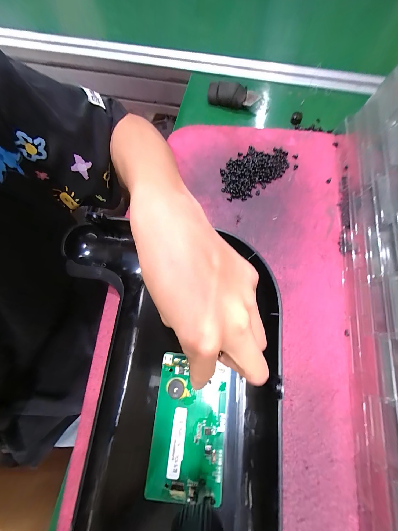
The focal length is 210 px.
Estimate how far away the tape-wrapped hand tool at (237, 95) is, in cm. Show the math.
Edge pixels: (208, 89), (261, 98)
Actual size parallel to the image plane ≈ 7.7 cm
Size in the image = sqrt((261 - 208)^2 + (98 - 89)^2) = 54 px
Distance = focal length * actual size / size in the image = 210 * 7.7 / 54 = 29.9 cm
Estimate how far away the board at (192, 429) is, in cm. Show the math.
Edge pixels: (181, 353), (169, 502)
Actual size parallel to the image plane ≈ 12.7 cm
Size in the image = sqrt((181 - 169)^2 + (502 - 353)^2) = 149 px
Distance = focal length * actual size / size in the image = 210 * 12.7 / 149 = 17.9 cm
